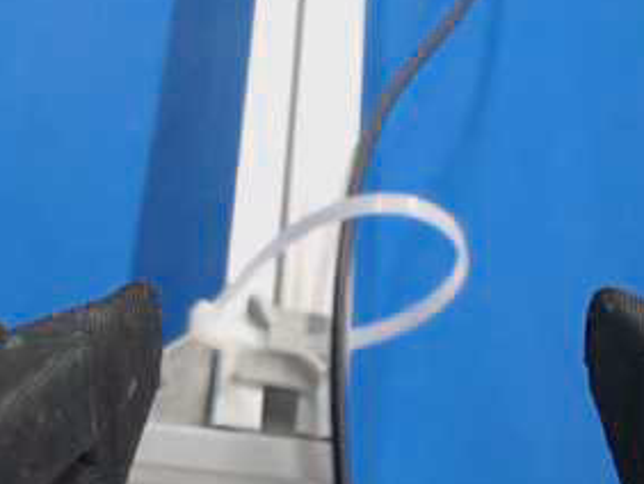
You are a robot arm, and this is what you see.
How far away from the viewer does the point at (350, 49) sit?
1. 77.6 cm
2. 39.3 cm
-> 2
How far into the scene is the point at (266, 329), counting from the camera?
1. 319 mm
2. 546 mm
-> 1
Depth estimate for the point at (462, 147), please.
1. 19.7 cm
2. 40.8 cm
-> 2
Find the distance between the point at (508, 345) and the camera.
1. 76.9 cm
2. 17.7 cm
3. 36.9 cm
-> 3
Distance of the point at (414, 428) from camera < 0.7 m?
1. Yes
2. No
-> 1
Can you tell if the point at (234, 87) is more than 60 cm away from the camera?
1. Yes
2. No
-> 2
